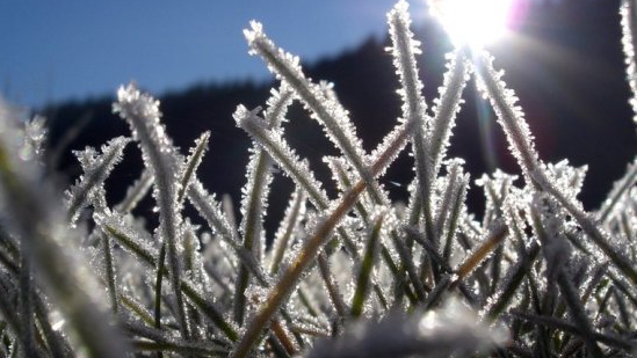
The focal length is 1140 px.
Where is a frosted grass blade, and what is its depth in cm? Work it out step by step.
Position in the image: (163, 177)
Edges: (135, 87), (188, 335)
Span in the image = √((188 − 135)² + (335 − 87)²) = 254 px
Actual span ≈ 4.5 cm
Distance = focal length × actual span / span in the image = 1140 × 4.5 / 254 = 20.2 cm
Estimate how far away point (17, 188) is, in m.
0.141
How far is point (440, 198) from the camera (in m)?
0.248
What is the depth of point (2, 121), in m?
0.142
